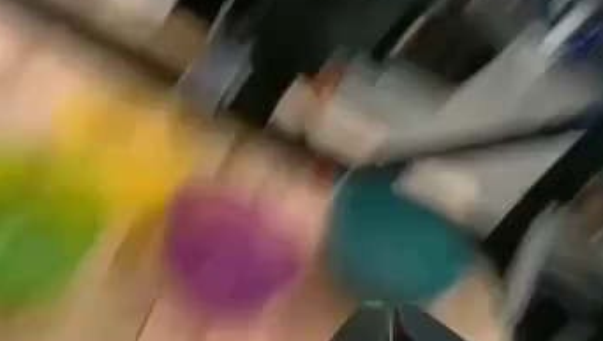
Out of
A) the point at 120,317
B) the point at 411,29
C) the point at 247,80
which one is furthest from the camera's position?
the point at 247,80

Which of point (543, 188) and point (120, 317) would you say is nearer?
point (120, 317)

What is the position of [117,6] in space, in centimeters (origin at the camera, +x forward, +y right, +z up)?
(74.4, -22.7, 20.1)

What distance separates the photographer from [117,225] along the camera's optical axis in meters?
0.47

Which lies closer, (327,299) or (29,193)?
(29,193)

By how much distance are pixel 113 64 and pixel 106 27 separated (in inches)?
2.42

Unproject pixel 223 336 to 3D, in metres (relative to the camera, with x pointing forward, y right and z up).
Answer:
(0.432, -0.060, -0.127)

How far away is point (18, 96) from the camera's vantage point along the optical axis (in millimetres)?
534

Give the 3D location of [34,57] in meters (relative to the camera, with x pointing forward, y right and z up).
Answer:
(0.591, -0.262, 0.110)

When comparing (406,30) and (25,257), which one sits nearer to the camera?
(406,30)

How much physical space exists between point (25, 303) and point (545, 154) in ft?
1.84

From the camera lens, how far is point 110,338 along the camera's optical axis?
0.39 m

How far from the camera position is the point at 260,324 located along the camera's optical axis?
459 mm

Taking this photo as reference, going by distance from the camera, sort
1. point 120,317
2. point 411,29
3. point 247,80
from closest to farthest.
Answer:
1. point 411,29
2. point 120,317
3. point 247,80

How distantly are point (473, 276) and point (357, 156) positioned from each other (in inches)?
8.26

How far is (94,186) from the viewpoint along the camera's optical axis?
0.49 meters

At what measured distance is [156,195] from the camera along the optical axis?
519 mm

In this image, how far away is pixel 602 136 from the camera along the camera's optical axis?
2.045ft

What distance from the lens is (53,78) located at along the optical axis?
0.58m

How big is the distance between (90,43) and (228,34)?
224 millimetres

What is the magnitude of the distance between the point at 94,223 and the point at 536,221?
0.51m

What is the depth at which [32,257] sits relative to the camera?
0.41 m

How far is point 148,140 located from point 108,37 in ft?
0.57
